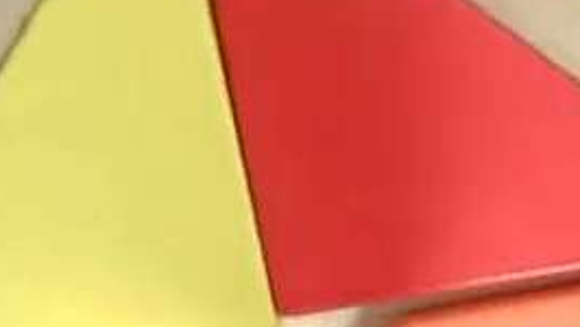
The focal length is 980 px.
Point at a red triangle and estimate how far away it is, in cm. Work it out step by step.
Pixel: (424, 155)
Edge pixels: (273, 282), (478, 8)
Apparent size = sqrt((478 - 273)**2 + (282 - 8)**2) = 342 px
Real size ~ 4.7 cm
Depth = focal length * real size / apparent size = 980 * 4.7 / 342 = 13.5 cm
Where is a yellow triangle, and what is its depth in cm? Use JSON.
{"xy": [79, 234], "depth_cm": 13.7}
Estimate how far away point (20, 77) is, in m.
0.131
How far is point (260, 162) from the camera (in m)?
0.135
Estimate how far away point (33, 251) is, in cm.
13.8
